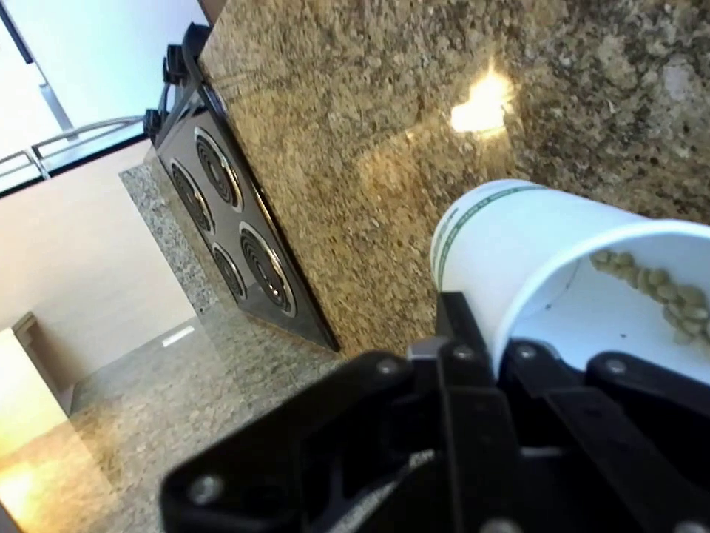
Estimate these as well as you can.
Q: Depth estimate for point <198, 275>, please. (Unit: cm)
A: 182.8 centimetres
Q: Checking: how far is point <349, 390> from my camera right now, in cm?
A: 11.1 centimetres
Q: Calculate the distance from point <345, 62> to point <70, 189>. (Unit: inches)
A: 60.4 inches
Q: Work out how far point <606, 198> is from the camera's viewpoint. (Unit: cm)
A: 35.8 centimetres
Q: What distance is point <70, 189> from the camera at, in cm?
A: 177.6 centimetres
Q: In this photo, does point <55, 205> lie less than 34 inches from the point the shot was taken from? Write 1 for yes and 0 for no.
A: 0
